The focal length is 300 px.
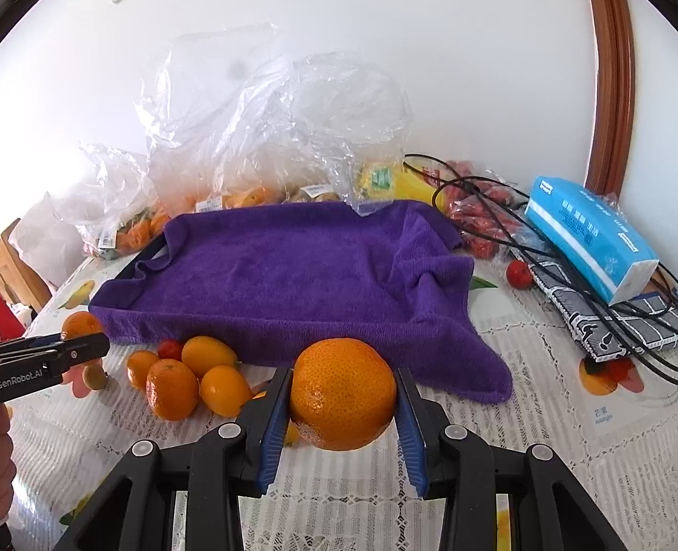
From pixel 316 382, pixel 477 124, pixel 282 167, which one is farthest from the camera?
pixel 477 124

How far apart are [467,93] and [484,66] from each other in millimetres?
57

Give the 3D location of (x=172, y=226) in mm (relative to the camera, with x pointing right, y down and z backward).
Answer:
(-231, -73, -363)

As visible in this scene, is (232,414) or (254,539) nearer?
(254,539)

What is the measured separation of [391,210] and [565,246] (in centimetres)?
19.9

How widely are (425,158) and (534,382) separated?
36.4 centimetres

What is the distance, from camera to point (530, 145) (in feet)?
1.277

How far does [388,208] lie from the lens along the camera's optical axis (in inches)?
12.94

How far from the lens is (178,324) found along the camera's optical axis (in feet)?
0.662

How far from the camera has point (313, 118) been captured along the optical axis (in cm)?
22.2

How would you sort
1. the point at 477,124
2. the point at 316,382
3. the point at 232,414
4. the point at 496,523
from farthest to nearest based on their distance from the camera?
the point at 477,124 > the point at 232,414 > the point at 316,382 > the point at 496,523

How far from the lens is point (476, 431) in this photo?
0.145m

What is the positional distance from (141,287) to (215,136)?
196 mm

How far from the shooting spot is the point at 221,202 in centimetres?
38.6

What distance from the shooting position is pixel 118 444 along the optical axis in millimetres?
146

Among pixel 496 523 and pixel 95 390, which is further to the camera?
pixel 95 390

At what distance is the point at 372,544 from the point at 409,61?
1.686ft

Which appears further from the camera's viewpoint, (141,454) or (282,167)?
(282,167)

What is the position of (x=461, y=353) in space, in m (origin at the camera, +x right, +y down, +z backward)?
(0.075, 0.047, -0.167)

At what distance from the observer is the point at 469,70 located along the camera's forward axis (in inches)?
13.23

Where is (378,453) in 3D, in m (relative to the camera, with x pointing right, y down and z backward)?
(0.022, 0.100, -0.145)

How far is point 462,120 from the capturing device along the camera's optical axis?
38.7 cm

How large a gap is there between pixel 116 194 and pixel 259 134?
0.217 meters
